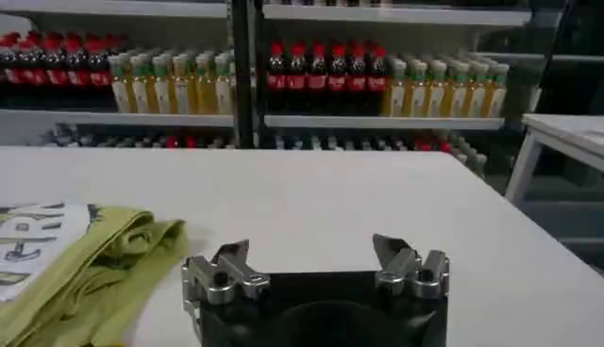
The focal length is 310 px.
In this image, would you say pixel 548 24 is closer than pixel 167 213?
No

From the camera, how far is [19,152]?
2.019ft

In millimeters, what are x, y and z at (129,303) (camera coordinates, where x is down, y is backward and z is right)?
(117, -293, -166)

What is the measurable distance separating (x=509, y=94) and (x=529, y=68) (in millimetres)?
114

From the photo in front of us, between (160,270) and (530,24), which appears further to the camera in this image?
(530,24)

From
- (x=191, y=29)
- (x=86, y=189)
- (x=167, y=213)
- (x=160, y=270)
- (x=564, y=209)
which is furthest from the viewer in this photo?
(x=564, y=209)

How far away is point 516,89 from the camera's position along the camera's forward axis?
1098 mm

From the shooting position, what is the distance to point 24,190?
478 mm

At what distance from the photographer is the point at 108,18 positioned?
1.262m

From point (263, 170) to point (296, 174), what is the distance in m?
0.062

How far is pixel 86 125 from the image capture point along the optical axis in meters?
1.325

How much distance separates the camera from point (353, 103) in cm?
115.4

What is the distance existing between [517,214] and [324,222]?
11.39 inches

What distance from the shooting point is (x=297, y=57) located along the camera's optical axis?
1.090 m

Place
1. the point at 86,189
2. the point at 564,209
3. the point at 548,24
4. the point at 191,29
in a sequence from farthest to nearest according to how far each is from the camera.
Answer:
the point at 564,209
the point at 191,29
the point at 548,24
the point at 86,189

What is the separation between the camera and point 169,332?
0.269 meters

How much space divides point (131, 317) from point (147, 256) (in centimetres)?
8.3

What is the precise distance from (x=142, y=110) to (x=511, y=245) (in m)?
1.184

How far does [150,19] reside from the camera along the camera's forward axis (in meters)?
1.269

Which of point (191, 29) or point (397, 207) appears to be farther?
point (191, 29)

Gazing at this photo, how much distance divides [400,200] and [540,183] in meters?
2.282

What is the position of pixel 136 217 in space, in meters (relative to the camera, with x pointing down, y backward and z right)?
(0.041, -0.340, -0.185)

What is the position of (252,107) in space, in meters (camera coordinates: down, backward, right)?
(-0.237, -1.037, -0.176)
